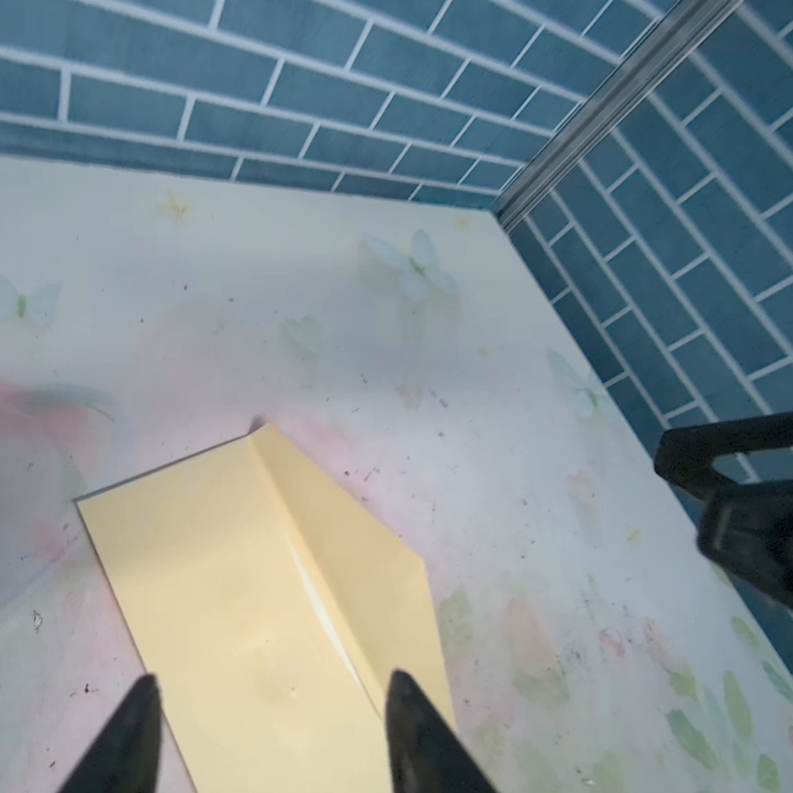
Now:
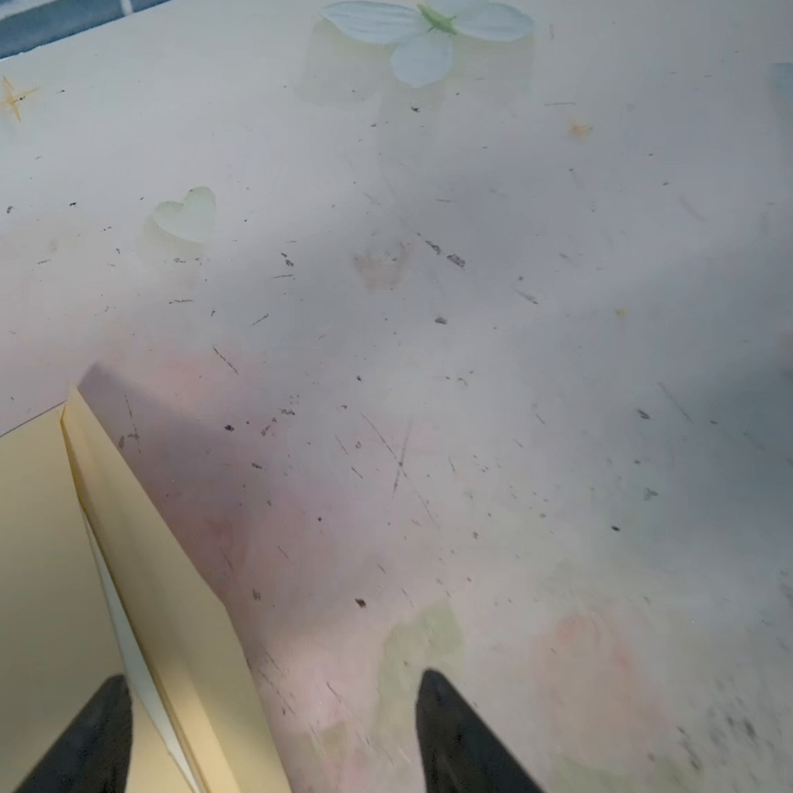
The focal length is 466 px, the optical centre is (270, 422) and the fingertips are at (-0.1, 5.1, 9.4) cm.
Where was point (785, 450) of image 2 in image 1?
[572, 528]
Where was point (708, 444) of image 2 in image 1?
[548, 520]
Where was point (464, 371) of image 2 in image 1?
[454, 465]
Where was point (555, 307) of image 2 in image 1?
[485, 439]
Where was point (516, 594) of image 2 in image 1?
[490, 586]
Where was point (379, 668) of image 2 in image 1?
[439, 622]
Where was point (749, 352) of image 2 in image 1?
[555, 480]
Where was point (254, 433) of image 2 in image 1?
[360, 479]
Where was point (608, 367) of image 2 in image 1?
[509, 476]
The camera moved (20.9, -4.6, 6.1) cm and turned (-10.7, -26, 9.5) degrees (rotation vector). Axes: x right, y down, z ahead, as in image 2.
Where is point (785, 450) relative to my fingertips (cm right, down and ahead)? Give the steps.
In image 1: (572, 528)
Lens distortion: small
Corrected for the turn = (572, 528) rotated by (10.7, 26, -9.5) degrees = (1046, 369)
Shift in x = 1046 - 785 = 261 px
Pixels from centre = 1046 - 270 = 776 px
Depth = (focal length * move right - pixels from centre * move ahead) / shift = (466 * 20.9 - 776 * 6.1) / 261 = (9739.4 - 4733.6) / 261 = 5005.8 / 261 = 19.2 cm
Right of the camera ≈ 21.3 cm
Down from the camera ≈ 1.0 cm
From the fingertips = (right, down, depth) - fingertips = (21.3, 1.0, 19.2) - (-0.1, 5.1, 9.4) = (21.4, -4.1, 9.8) cm
Would the fingertips close on that exact spot? no
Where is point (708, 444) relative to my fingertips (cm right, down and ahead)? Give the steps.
In image 1: (548, 520)
Lens distortion: small
Corrected for the turn = (548, 520) rotated by (10.7, 26, -9.5) degrees = (985, 363)
Shift in x = 985 - 708 = 277 px
Pixels from centre = 985 - 270 = 715 px
Depth = (focal length * move right - pixels from centre * move ahead) / shift = (466 * 20.9 - 715 * 6.1) / 277 = (9739.4 - 4361.5) / 277 = 5377.9 / 277 = 19.4 cm
Right of the camera = (x - centre x) * depth / focal length = (708 - 270) * 19.4 / 466 = 18.2 cm
Down from the camera = (y - centre y) * depth / focal length = (444 - 422) * 19.4 / 466 = 0.9 cm
From the fingertips = (right, down, depth) - fingertips = (18.2, 0.9, 19.4) - (-0.1, 5.1, 9.4) = (18.3, -4.2, 10.0) cm
Would the fingertips close on that exact spot? no
